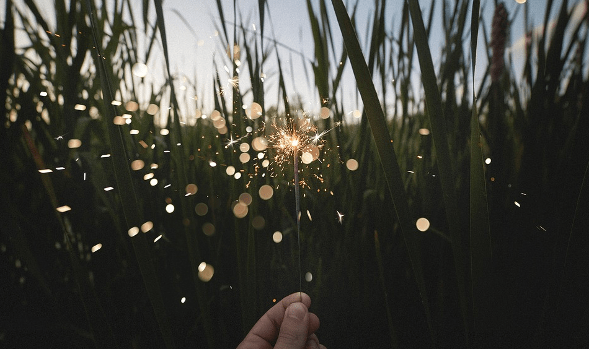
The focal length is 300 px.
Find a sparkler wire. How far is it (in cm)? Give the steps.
Position in the image: (297, 217)
Edges: (295, 148), (301, 301)
Size in the image = sqrt((301 - 295)^2 + (301 - 148)^2) = 153 px
True size ≈ 10.0 cm
Distance = focal length * true size / size in the image = 300 * 10.0 / 153 = 19.6 cm
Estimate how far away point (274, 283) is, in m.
0.290
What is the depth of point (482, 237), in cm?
21.1
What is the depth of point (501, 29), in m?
0.283
